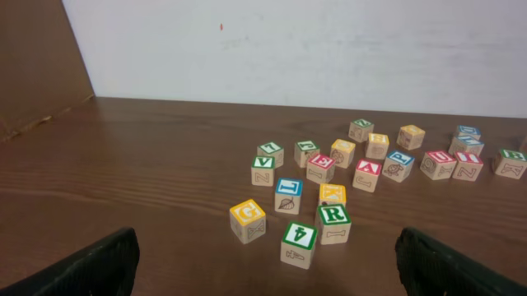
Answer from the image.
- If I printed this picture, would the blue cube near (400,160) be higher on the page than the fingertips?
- yes
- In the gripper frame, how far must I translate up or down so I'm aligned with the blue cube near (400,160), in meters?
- down by 0.108 m
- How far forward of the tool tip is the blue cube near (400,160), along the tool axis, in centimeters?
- 25.8 cm
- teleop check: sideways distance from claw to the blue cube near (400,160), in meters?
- right by 0.190 m
